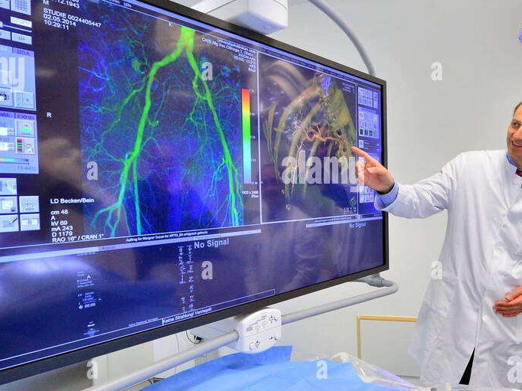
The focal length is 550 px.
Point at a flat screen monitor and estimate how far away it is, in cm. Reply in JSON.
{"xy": [122, 162], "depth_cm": 107.9}
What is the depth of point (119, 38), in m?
1.090
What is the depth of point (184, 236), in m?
1.203
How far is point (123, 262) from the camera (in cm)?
108.4
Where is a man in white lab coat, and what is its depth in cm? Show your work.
Pixel: (487, 251)
Edges: (469, 384), (521, 102)
Size in pixels = √((521 - 469)² + (384 - 102)²) = 287 px
Actual size ≈ 120.7 cm
Depth = focal length × actual size / size in pixels = 550 × 120.7 / 287 = 231.3 cm
